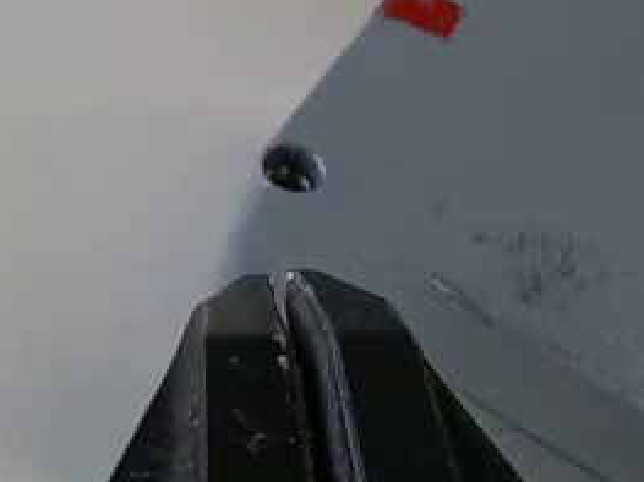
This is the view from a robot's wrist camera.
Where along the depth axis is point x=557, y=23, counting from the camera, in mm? Roughly 153 mm.
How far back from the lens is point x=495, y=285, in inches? Roughly 4.8 in.
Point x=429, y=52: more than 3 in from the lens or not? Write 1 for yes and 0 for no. 1
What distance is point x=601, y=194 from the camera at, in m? Estimated at 0.134 m.
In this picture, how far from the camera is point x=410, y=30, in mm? The camera is 144 mm from point x=410, y=30.
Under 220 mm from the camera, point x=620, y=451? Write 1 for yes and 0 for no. 1
